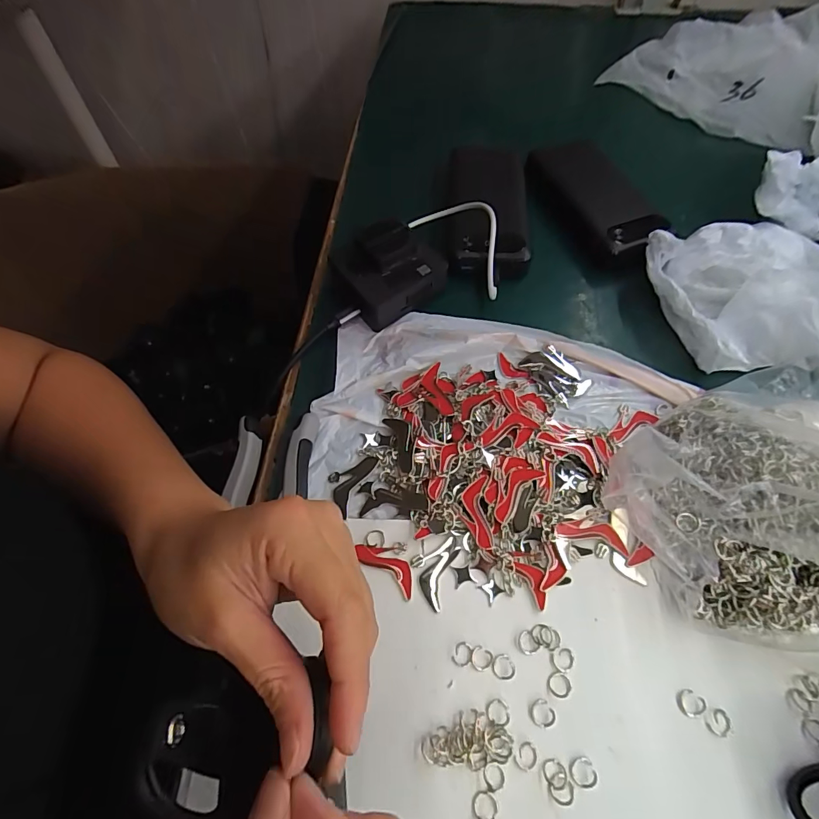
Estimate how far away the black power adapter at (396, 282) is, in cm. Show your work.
Edge pixels: (354, 308), (436, 250)
Real span ≈ 8.3 cm
Apparent span = sqrt((436 - 354)^2 + (308 - 250)^2) = 100 px
Focal length ≈ 440 px
Depth = focal length * real span / apparent span = 440 * 8.3 / 100 = 36.5 cm
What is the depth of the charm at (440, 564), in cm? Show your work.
Edge pixels: (465, 535), (430, 607)
Real span ≈ 5.1 cm
Apparent span = sqrt((465 - 430)^2 + (607 - 535)^2) = 80 px
Depth = focal length * real span / apparent span = 440 * 5.1 / 80 = 28.1 cm
